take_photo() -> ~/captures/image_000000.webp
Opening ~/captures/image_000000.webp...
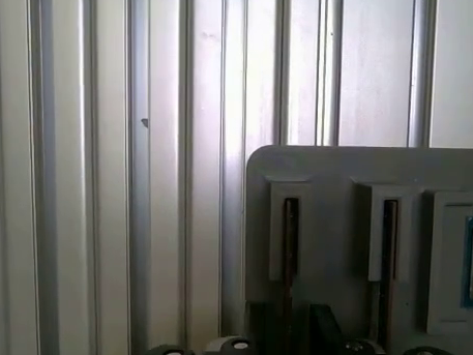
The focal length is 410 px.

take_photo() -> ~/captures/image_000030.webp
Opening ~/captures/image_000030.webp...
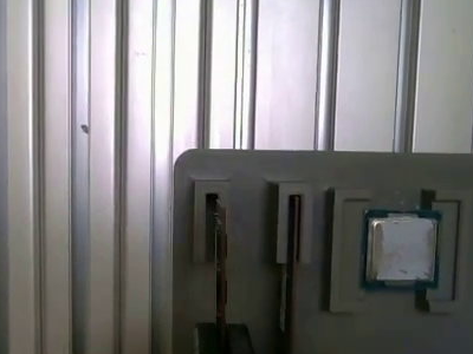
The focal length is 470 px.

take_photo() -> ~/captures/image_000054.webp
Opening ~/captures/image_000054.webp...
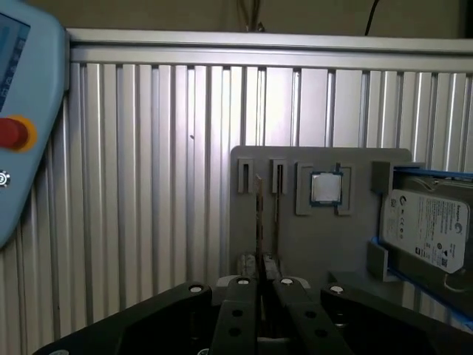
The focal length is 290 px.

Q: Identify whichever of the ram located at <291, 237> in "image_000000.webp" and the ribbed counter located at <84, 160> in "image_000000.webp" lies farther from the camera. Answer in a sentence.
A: From the camera's viewpoint, the farther of the ram located at <291, 237> in "image_000000.webp" and the ribbed counter located at <84, 160> in "image_000000.webp" is the ribbed counter.
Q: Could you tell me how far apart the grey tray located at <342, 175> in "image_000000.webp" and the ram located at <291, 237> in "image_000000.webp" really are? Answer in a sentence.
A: The vector from the grey tray located at <342, 175> in "image_000000.webp" to the ram located at <291, 237> in "image_000000.webp" has a length of 3.6 cm.
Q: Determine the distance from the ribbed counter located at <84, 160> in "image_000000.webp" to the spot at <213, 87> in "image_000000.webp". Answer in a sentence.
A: The ribbed counter located at <84, 160> in "image_000000.webp" and the spot at <213, 87> in "image_000000.webp" sit about 6.3 cm from each other.
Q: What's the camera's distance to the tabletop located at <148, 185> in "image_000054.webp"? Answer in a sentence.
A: The tabletop located at <148, 185> in "image_000054.webp" appears at a camera distance of 33.4 cm.
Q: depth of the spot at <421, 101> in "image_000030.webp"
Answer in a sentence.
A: The camera sees the spot at <421, 101> in "image_000030.webp" at a depth of 24.1 cm.
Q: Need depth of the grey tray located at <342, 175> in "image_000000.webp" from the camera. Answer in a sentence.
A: In camera coordinates, the grey tray located at <342, 175> in "image_000000.webp" has a depth of 16.2 cm.
